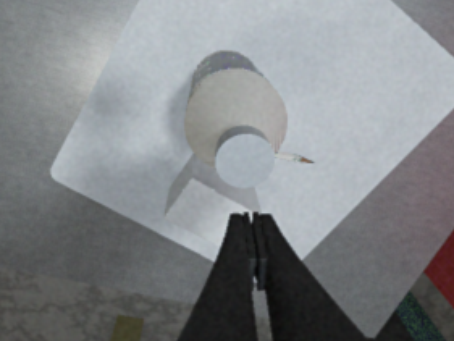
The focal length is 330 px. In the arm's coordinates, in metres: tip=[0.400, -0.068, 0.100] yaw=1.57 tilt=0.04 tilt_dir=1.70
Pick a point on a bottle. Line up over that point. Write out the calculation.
Bottle: at (235, 109)
Where the gripper would land: (235, 155)
Error right in the image ≈ 0.002 m
Error up in the image ≈ 0.015 m
Image right, in the arm's axes = (cos(yaw), sin(yaw)) = (cos(1.57), sin(1.57)) = (0.001, 1.000)
Image up, in the arm's axes = (-sin(yaw), cos(yaw)) = (-1.000, 0.001)
Move = error right × image right + error up × image up = 0.002 × (0.001, 1.000) + 0.015 × (-1.000, 0.001) = (-0.015, 0.002) m
Goal = tip + move = (0.400, -0.068) + (-0.015, 0.002) = (0.385, -0.066) m
Distance to move = √((-0.015)² + 0.002²) = 0.015 m
Lined up before the move (within 0.02 m)? 0.015 < 0.02, so yes
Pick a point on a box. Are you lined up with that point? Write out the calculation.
Box: at (205, 201)
Where the gripper would land: (235, 155)
Error right in the image ≈ -0.015 m
Error up in the image ≈ -0.101 m
Image right, in the arm's axes = (cos(yaw), sin(yaw)) = (cos(1.57), sin(1.57)) = (0.001, 1.000)
Image up, in the arm's axes = (-sin(yaw), cos(yaw)) = (-1.000, 0.001)
Move = error right × image right + error up × image up = -0.015 × (0.001, 1.000) + (-0.101) × (-1.000, 0.001) = (0.101, -0.015) m
Goal = tip + move = (0.400, -0.068) + (0.101, -0.015) = (0.501, -0.083) m
Distance to move = √(0.101² + (-0.015)²) = 0.102 m
Lined up (within 0.02 m)? 0.102 ≥ 0.02, so no
